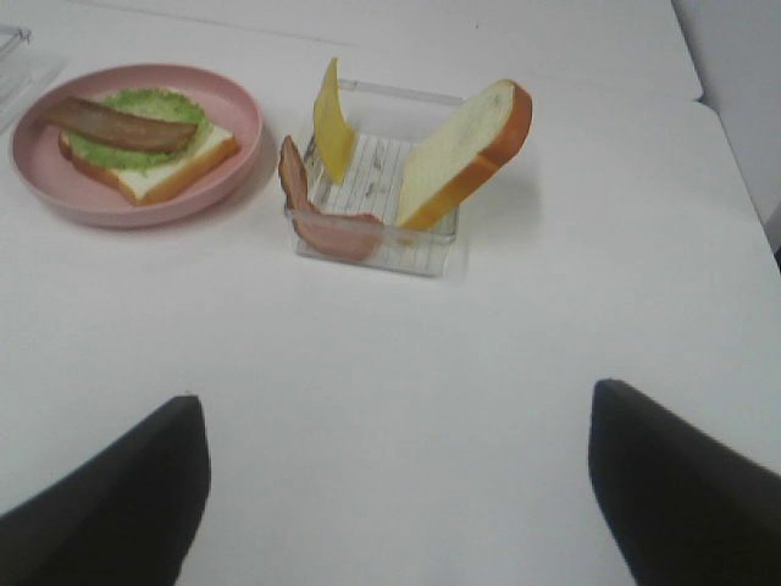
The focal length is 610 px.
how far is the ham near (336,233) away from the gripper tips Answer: About 354 millimeters
